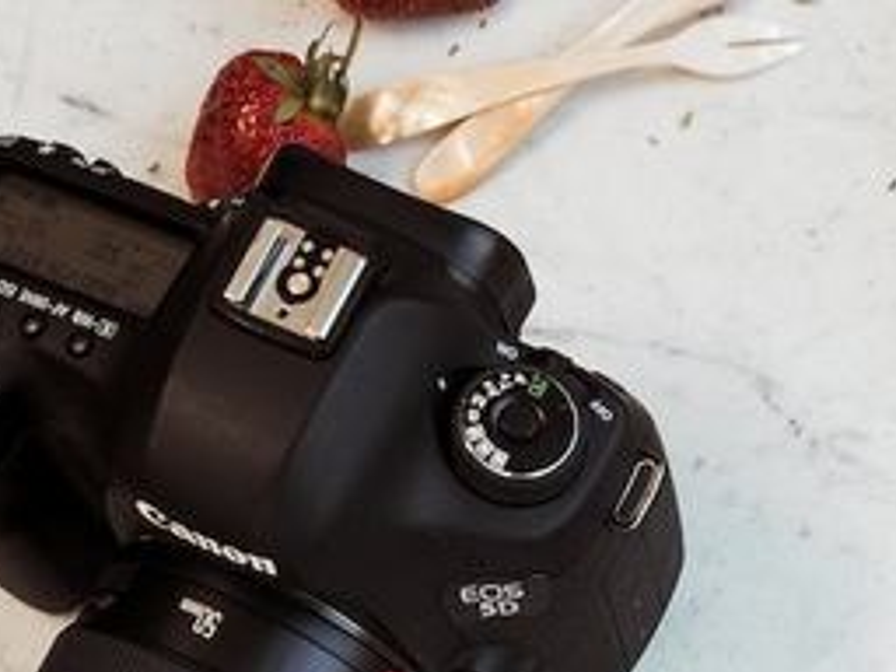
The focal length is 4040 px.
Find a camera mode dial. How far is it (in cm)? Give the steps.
Position in the image: (516, 432)
Endpoints: (498, 369), (533, 498)
Apparent span = √((533 - 498)² + (498 - 369)²) = 134 px
Real span ≈ 2.4 cm
Distance from the camera = focal length × real span / apparent span = 4040 × 2.4 / 134 = 72.4 cm
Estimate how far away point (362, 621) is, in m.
0.746
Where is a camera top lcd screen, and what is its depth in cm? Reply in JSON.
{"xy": [75, 243], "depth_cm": 73.3}
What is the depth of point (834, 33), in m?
0.875
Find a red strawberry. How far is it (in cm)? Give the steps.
Position in the image: (267, 113)
Endpoints: (187, 176), (358, 33)
Apparent span = √((358 - 187)² + (176 - 33)²) = 223 px
Real span ≈ 4.6 cm
Distance from the camera = focal length × real span / apparent span = 4040 × 4.6 / 223 = 83.3 cm
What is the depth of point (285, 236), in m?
0.716
